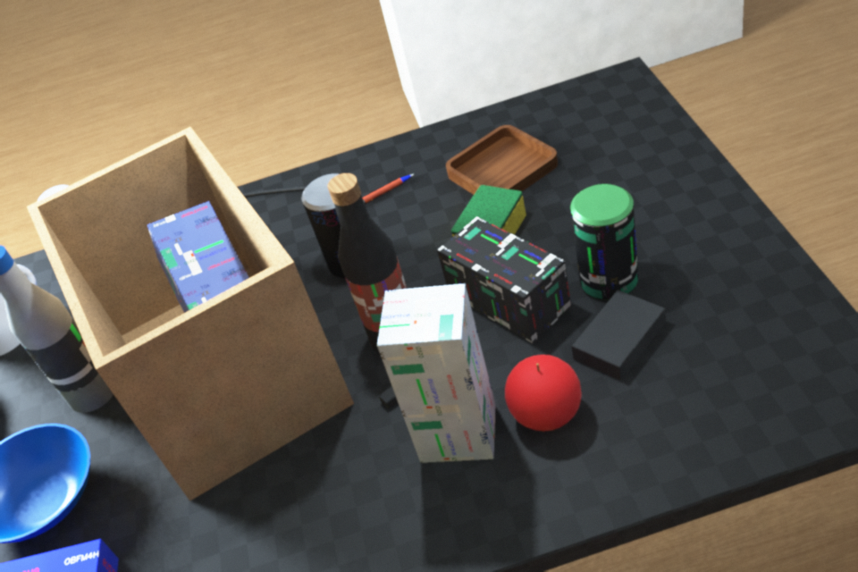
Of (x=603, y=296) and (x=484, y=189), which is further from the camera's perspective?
(x=484, y=189)

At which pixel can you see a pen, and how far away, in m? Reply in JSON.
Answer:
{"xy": [385, 189], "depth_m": 1.272}

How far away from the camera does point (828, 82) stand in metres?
2.309

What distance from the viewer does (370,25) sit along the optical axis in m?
2.975

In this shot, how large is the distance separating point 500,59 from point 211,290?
156.0 centimetres

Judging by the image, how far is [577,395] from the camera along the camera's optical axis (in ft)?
3.021

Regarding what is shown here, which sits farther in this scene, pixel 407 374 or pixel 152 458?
pixel 152 458

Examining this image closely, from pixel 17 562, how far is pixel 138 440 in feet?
0.604

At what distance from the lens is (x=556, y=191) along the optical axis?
3.960 feet

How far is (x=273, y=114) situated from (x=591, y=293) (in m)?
1.852

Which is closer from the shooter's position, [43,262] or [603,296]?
[603,296]

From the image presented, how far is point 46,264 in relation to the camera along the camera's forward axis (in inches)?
51.95

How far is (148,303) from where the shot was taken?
1173 mm

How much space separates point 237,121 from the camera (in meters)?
2.739

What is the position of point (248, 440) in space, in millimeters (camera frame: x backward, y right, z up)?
(-976, -188, -161)

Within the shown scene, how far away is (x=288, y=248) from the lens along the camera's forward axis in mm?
1237

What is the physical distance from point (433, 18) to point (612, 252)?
1.403 m

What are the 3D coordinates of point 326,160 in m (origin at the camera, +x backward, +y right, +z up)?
(-1.358, -0.149, 0.183)
